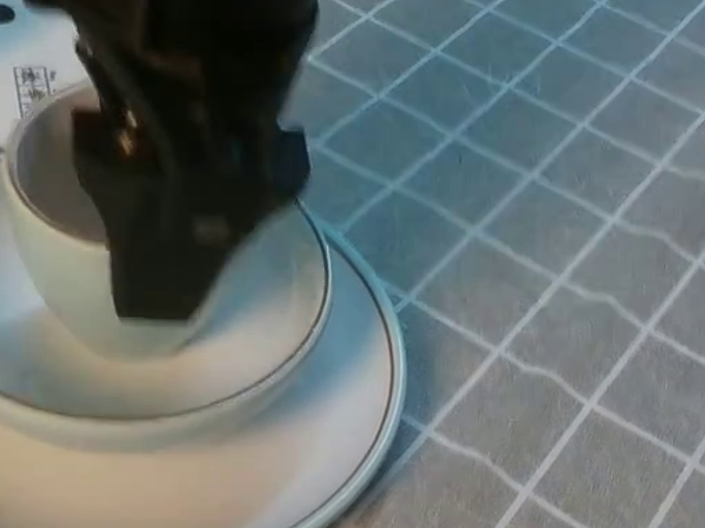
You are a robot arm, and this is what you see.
Tell me the depth offset from pixel <64, 379> to pixel <333, 214>.
10.8 centimetres
Tell me the depth offset from pixel <522, 468> to pixel <341, 14>.
17.8 centimetres
Tell me the depth offset from pixel <51, 517> to pixel <558, 87>.
20.5 centimetres
What's the range from the camera to pixel <400, 469>?
40.6 centimetres
So how far is pixel <400, 469> from pixel <64, 379>?
11.1 centimetres
